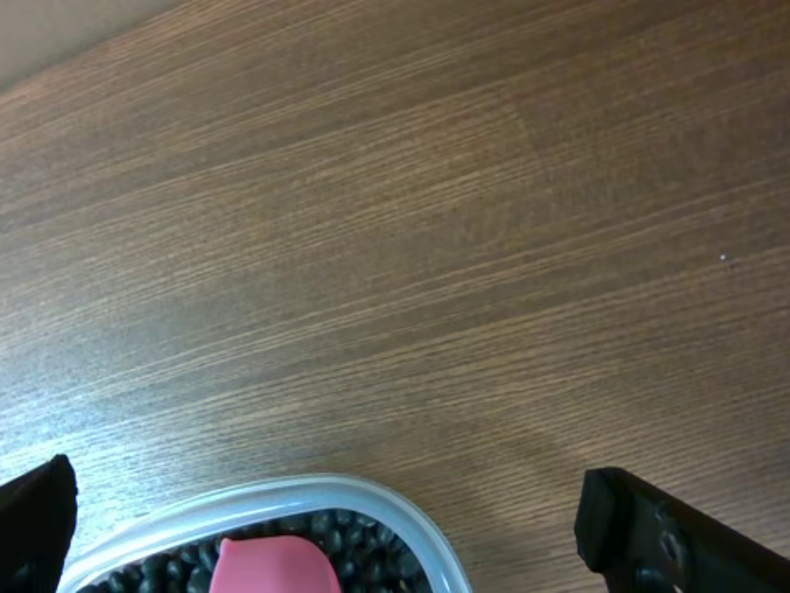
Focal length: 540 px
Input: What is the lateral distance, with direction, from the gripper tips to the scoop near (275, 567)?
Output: For the scoop near (275, 567): 0.021 m left.
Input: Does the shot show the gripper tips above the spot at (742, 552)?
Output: Yes.
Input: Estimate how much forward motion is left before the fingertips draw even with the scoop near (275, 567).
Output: 0.057 m forward.
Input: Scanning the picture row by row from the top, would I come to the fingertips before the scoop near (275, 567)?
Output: Yes.
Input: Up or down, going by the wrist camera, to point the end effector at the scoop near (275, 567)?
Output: I'd say down.
